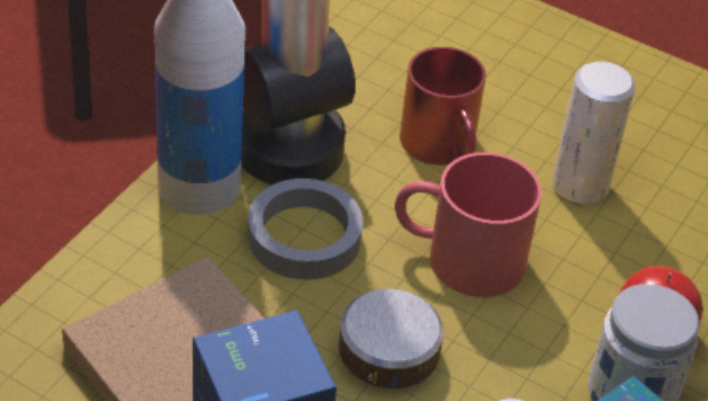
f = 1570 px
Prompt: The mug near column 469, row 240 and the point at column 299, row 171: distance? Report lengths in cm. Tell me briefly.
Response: It comes to 19 cm.

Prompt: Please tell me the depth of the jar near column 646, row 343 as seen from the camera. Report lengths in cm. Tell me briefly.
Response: Estimated at 122 cm.

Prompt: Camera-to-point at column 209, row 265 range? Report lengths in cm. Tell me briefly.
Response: Its depth is about 134 cm.

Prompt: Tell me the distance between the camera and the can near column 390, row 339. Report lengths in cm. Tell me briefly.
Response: It's 128 cm away.

